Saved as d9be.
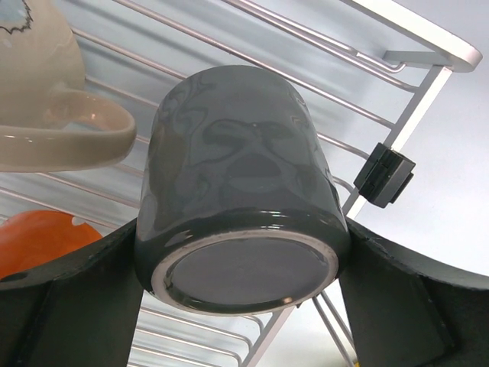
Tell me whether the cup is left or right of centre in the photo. left
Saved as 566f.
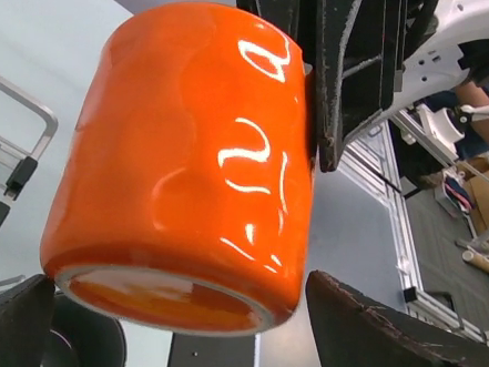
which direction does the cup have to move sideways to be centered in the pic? right
